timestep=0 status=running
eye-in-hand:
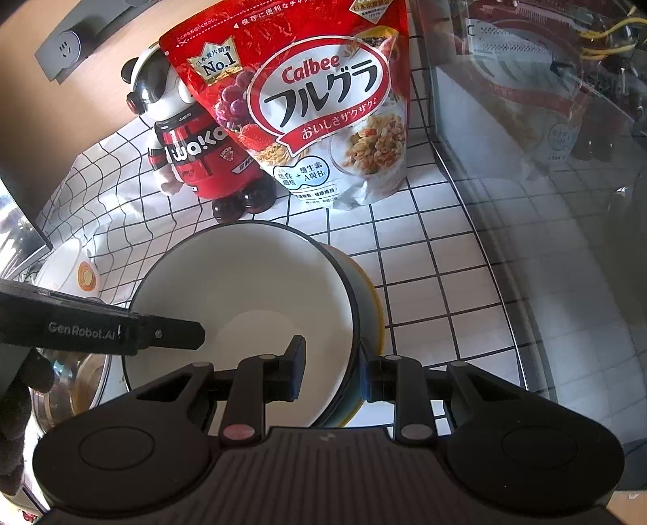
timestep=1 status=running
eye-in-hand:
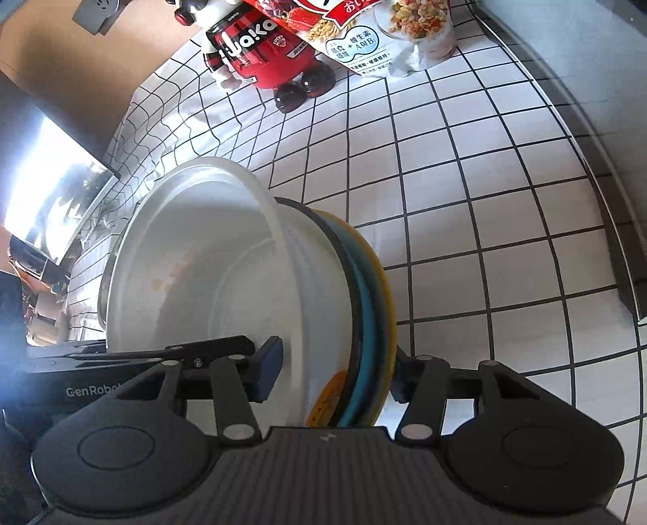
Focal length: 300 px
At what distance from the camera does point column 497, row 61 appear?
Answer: Point column 497, row 61 sits about 21.7cm away.
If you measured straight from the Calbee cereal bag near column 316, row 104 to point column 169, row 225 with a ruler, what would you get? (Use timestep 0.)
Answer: Around 29.6cm, point to point.
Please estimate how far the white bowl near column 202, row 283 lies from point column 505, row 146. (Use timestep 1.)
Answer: roughly 22.6cm
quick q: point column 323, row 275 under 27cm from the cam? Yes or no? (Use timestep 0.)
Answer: yes
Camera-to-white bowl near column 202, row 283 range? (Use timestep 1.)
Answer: The white bowl near column 202, row 283 sits about 15.6cm away.
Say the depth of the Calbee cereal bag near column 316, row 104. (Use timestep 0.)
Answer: Around 25.1cm.
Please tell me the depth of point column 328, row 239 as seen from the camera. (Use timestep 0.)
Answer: It's about 31.0cm away.
